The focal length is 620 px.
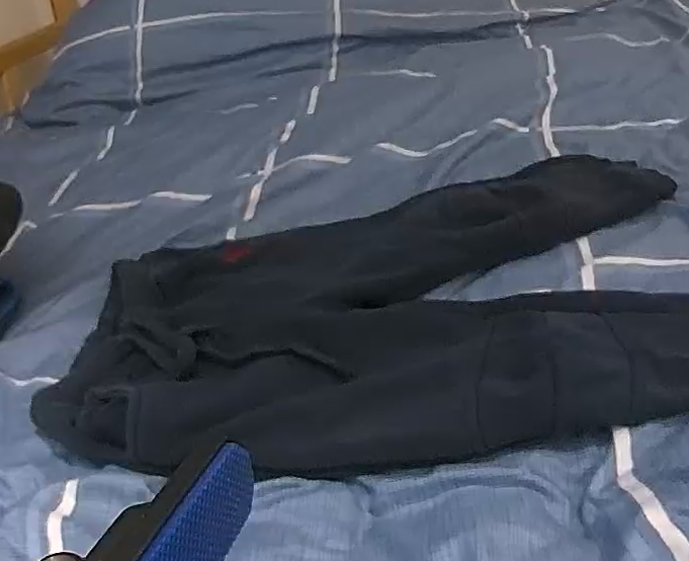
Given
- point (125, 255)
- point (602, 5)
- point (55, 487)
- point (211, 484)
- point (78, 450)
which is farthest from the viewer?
point (602, 5)

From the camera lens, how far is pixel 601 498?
0.264 meters

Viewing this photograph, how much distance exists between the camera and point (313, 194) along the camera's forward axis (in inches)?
24.08

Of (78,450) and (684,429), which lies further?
(78,450)

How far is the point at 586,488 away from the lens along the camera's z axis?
27.4 cm

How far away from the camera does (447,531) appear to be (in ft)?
0.875

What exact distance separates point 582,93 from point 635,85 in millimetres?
76

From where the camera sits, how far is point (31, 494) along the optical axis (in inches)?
12.30

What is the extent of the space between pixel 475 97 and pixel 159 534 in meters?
0.676

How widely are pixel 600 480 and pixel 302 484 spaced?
15.1 cm

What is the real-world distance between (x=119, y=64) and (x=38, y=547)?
2.874ft

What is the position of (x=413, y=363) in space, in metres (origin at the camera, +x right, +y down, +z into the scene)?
(0.040, 0.048, 0.364)

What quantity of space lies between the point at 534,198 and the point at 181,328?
11.79 inches

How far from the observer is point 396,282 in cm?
43.7

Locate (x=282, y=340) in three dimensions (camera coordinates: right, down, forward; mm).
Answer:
(-41, 39, 407)

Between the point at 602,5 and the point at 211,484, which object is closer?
the point at 211,484

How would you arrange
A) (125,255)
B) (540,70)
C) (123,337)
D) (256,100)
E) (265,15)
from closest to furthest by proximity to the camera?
(123,337) < (125,255) < (540,70) < (256,100) < (265,15)

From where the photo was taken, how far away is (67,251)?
24.77 inches

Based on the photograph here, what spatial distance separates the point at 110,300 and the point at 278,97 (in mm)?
437

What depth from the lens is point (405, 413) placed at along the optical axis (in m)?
0.323

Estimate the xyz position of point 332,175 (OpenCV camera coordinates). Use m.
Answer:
(-0.014, -0.105, 0.628)

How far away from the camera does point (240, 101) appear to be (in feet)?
2.902

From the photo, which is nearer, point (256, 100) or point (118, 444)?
point (118, 444)
